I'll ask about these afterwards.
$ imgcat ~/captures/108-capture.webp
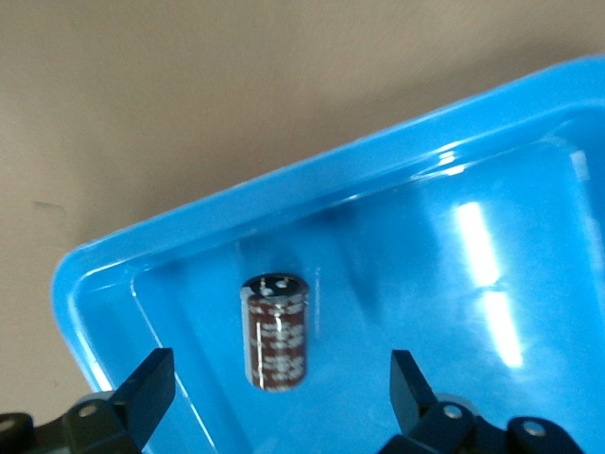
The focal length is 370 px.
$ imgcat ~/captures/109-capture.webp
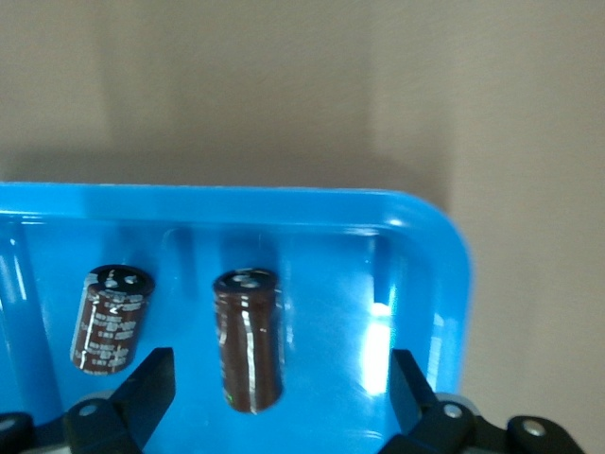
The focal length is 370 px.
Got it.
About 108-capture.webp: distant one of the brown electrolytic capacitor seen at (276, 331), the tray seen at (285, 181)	brown electrolytic capacitor
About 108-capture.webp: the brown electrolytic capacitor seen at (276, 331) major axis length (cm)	5.4
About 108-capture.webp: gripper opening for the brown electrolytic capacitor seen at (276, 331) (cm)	2.8
